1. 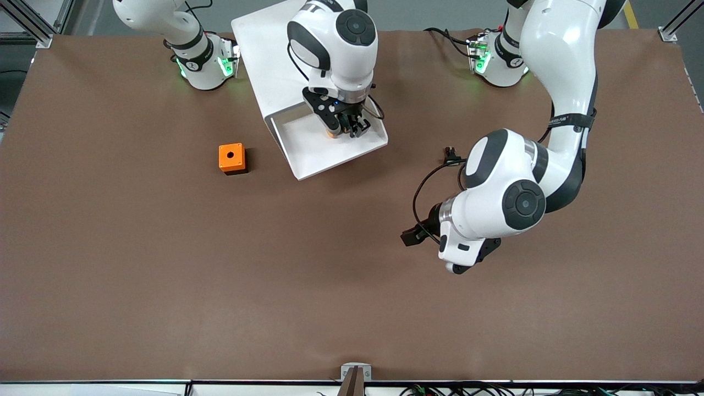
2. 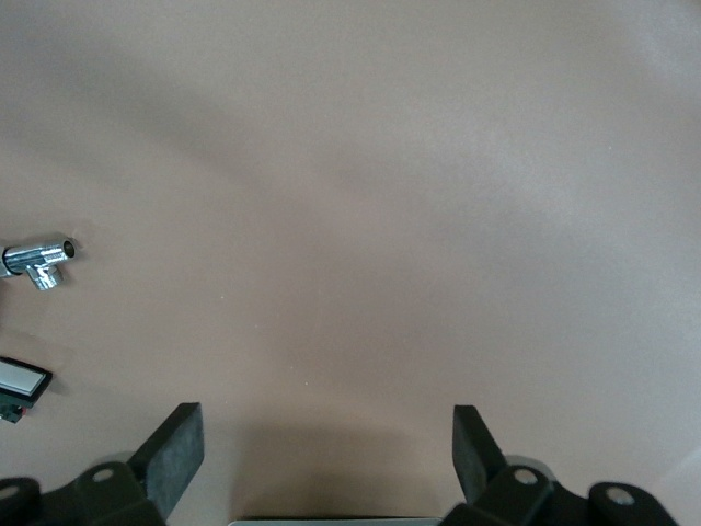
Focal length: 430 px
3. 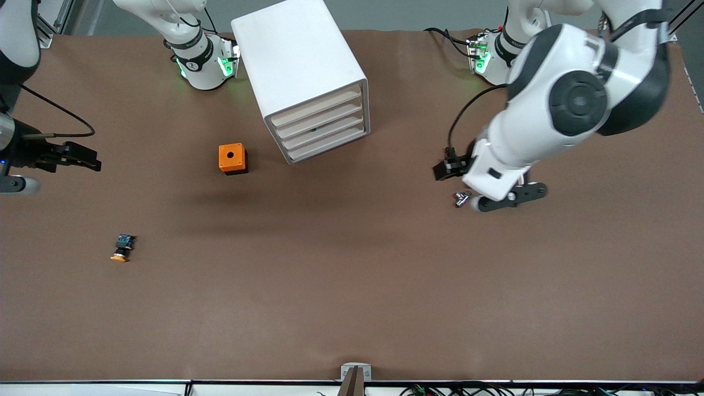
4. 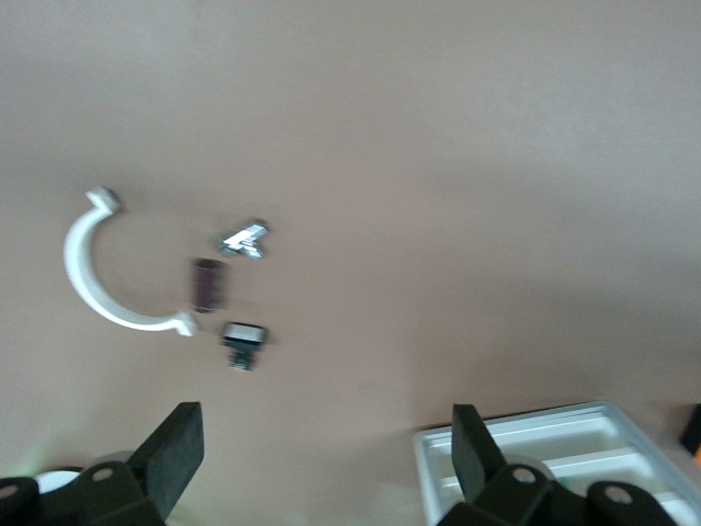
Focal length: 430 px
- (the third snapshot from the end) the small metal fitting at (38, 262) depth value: 33.5 cm
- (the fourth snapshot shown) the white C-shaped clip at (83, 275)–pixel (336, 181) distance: 32.5 cm
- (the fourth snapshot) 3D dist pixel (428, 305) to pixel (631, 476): 34.3 cm
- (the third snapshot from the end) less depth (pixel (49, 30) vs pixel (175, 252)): pixel (49, 30)
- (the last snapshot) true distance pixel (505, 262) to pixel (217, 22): 41.8 cm
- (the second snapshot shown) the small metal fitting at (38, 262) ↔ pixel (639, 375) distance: 61.1 cm
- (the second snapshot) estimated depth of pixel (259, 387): 43.3 cm
